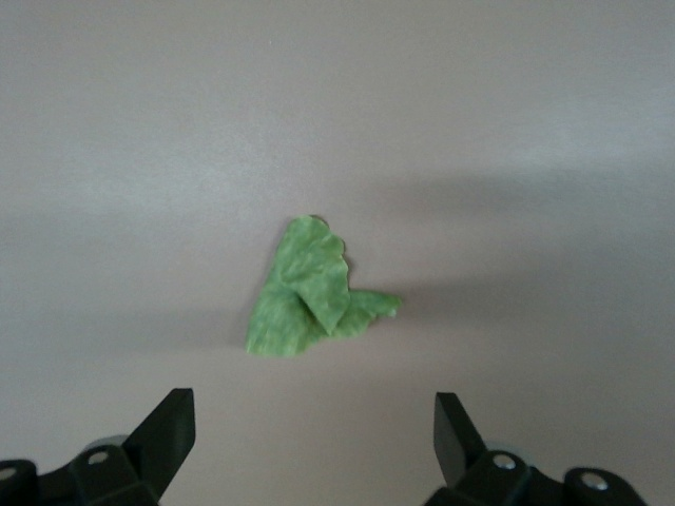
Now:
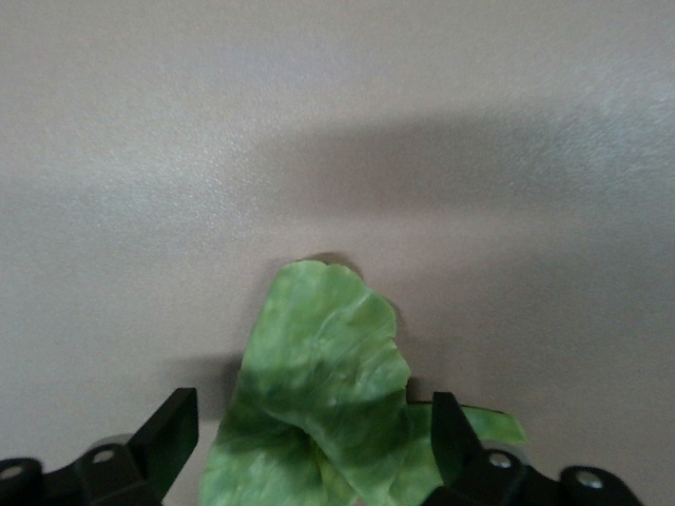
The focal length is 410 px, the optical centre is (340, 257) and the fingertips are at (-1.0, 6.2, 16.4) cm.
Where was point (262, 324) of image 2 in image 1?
[282, 244]
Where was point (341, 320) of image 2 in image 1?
[318, 245]
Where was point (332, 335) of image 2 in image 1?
[313, 251]
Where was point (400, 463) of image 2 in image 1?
[342, 313]
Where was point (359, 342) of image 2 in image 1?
[325, 254]
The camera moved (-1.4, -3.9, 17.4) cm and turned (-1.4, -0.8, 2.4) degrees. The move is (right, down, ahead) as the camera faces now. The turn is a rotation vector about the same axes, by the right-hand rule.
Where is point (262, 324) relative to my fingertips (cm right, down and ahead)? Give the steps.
In image 1: (282, 244)
Lens distortion: small
With the camera's turn undone = (282, 244) rotated by (1.4, 0.8, -2.4) degrees = (287, 236)
Disparity in y = 236 − 324 = -88 px
Pixels from centre = 236 − 257 = -21 px
Depth = (focal length × move down − pixels from centre × move ahead) ÷ disparity = (410 × (-3.9) − (-21) × 17.4) ÷ (-88) = (-1599 − (-365.4)) ÷ (-88) = -1233.6 ÷ (-88) = 14.0 cm
Right of the camera = (x − centre x) × depth ÷ focal length = (262 − 340) × 14.0 ÷ 410 = -2.7 cm
Down from the camera = (y − centre y) × depth ÷ focal length = (324 − 257) × 14.0 ÷ 410 = 2.3 cm
Offset = (right, down, depth) − fingertips = (-2.7, 2.3, 14.0) − (-1.0, 6.2, 16.4) = (-1.7, -3.9, -2.4) cm
Between the fingers? no
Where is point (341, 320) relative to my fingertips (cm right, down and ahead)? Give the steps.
In image 1: (318, 245)
Lens distortion: small
With the camera's turn undone = (318, 245) rotated by (1.4, 0.8, -2.4) degrees = (323, 236)
Disparity in y = 236 − 320 = -84 px
Pixels from centre = 236 − 257 = -21 px
Depth = (focal length × move down − pixels from centre × move ahead) ÷ disparity = (410 × (-3.9) − (-21) × 17.4) ÷ (-84) = (-1599 − (-365.4)) ÷ (-84) = -1233.6 ÷ (-84) = 14.7 cm
Right of the camera = (x − centre x) × depth ÷ focal length = (341 − 340) × 14.7 ÷ 410 = 0.0 cm
Down from the camera = (y − centre y) × depth ÷ focal length = (320 − 257) × 14.7 ÷ 410 = 2.3 cm
Offset = (right, down, depth) − fingertips = (0.0, 2.3, 14.7) − (-1.0, 6.2, 16.4) = (1.0, -3.9, -1.7) cm
Between the fingers? no
